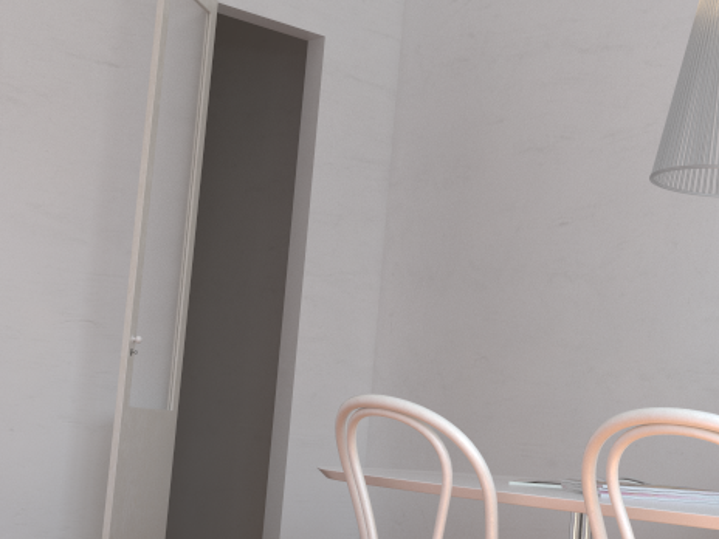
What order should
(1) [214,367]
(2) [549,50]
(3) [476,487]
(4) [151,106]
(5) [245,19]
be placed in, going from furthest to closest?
(1) [214,367]
(5) [245,19]
(2) [549,50]
(4) [151,106]
(3) [476,487]

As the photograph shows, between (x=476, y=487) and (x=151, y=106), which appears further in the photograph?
(x=151, y=106)

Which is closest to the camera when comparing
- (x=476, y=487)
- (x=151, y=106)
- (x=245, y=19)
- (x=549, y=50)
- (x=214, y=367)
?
(x=476, y=487)

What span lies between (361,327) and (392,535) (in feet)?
2.41

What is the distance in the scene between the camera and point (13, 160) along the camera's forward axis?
4.13 metres

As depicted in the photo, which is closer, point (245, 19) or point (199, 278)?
point (245, 19)

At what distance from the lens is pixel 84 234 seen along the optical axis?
4249mm

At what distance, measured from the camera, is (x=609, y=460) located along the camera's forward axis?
76.3 inches

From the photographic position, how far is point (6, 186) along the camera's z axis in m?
4.11

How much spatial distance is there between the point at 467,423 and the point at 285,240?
4.30 feet

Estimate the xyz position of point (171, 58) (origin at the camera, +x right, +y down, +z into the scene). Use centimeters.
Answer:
(-55, -63, 420)

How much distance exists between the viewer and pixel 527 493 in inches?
90.4

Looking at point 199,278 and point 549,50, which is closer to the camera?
point 549,50

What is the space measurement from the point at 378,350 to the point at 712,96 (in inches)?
94.2

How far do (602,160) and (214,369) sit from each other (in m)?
2.18

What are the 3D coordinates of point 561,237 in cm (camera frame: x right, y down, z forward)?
(63, -10, 424)

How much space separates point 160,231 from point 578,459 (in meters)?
1.42

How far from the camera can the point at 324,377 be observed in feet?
15.6

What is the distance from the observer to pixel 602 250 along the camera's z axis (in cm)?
410

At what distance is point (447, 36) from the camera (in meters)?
4.82

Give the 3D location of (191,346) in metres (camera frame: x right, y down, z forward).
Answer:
(-0.70, 0.32, 5.88)

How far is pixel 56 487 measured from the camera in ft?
13.6

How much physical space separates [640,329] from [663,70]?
30.3 inches
